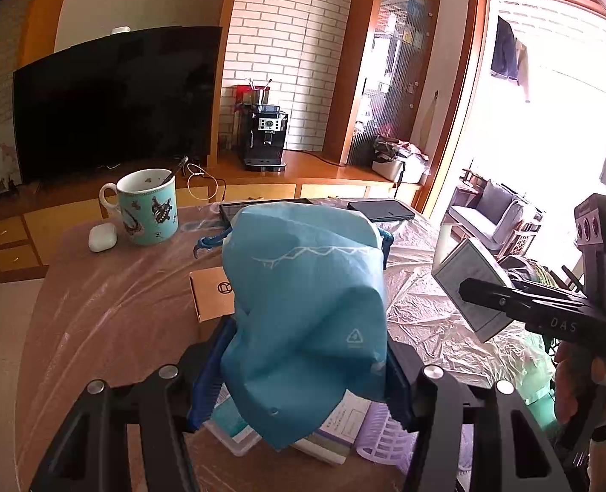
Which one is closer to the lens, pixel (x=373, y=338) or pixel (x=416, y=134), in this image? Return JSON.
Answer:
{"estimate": "pixel (x=373, y=338)"}
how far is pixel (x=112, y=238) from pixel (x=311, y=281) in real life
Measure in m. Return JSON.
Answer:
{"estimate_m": 0.3}
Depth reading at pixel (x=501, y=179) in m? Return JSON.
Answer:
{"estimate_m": 2.4}
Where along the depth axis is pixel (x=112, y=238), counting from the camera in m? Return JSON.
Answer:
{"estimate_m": 0.3}
